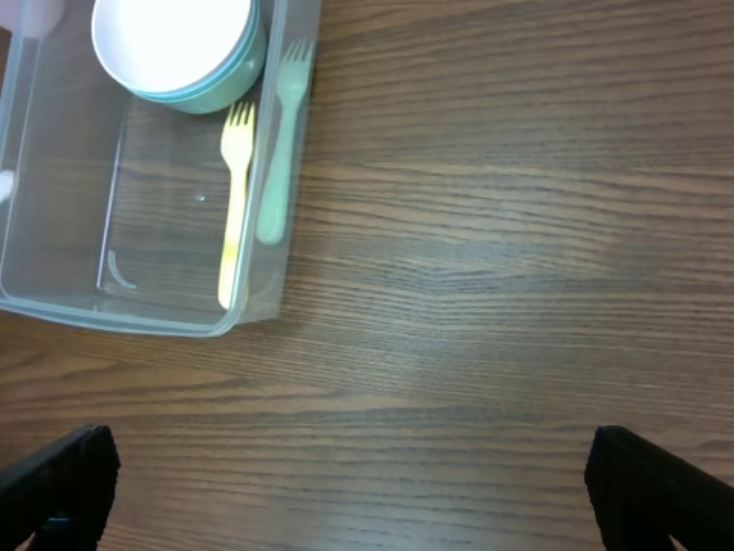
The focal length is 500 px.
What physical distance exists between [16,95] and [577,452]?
42.7 cm

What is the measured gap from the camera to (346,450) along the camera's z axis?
343mm

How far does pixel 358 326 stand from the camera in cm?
35.0

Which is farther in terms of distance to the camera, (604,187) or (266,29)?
(266,29)

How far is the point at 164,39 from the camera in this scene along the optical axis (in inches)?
12.94

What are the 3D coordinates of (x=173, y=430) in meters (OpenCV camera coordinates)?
(-0.146, 0.117, 0.368)

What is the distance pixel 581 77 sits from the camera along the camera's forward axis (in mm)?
341

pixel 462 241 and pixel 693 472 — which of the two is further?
pixel 462 241

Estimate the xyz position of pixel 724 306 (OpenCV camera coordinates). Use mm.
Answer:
(217, 19, 310)

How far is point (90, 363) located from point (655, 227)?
0.422m

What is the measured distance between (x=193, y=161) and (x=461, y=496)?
31.4 centimetres

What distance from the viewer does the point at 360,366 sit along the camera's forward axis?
1.140 feet

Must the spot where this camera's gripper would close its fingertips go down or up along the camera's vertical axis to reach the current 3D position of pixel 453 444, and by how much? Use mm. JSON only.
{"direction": "down", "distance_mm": 77}

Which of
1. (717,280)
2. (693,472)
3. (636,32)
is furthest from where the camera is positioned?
(636,32)

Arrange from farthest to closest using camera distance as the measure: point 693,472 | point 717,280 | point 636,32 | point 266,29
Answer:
point 266,29 → point 636,32 → point 717,280 → point 693,472

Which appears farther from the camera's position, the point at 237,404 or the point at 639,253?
the point at 237,404

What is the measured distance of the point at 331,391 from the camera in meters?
0.349

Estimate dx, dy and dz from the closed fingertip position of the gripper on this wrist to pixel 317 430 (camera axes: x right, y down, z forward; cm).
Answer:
(-3.1, 7.5, 25.3)

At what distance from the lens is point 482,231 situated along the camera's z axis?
0.342 meters

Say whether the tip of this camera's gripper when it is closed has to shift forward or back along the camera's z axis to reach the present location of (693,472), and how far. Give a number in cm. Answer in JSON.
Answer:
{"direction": "back", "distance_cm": 2.1}

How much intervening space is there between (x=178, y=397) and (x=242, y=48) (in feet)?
0.836

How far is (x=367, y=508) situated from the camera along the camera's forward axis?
0.336m

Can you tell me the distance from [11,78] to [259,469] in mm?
311

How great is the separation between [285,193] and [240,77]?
3.62 inches

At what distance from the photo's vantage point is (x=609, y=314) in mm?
322

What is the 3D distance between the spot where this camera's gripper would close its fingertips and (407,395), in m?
0.251

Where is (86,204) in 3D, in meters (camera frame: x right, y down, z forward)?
(-0.220, -0.056, 0.377)
